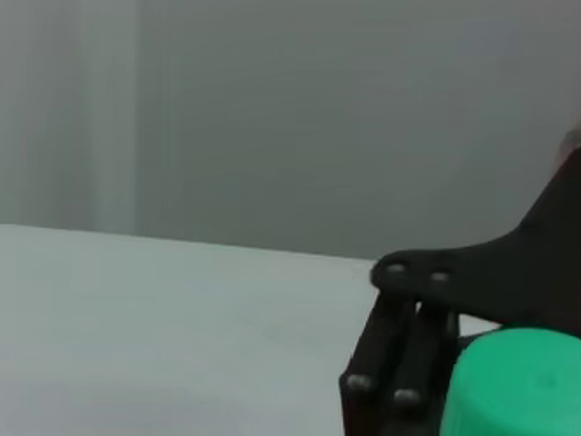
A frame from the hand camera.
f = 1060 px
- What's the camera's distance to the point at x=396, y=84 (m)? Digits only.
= 1.000
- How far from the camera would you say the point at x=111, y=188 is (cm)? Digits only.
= 102.5
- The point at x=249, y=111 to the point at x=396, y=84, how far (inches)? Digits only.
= 5.5
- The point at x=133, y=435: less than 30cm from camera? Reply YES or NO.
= NO
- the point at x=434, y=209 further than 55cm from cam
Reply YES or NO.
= YES
